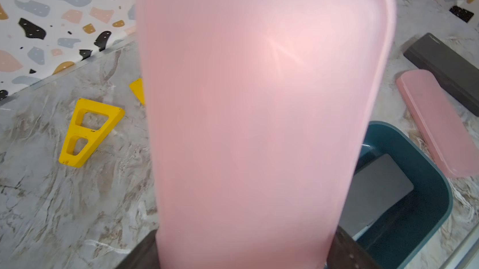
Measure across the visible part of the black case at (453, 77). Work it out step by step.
True size ≈ 7.8 cm
Edges: (444, 89), (467, 61)
Apparent size = √((467 − 444)² + (89 − 61)²) = 36 px
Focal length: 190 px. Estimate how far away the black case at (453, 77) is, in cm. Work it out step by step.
Distance from the camera = focal length × true size / apparent size = 190 × 7.8 / 36 = 41.2 cm
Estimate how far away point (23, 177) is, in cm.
35.6
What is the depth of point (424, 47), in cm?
44.0
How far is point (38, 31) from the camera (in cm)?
38.6
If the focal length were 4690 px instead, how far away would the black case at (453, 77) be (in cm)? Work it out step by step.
Distance from the camera = focal length × true size / apparent size = 4690 × 7.8 / 36 = 1016.2 cm
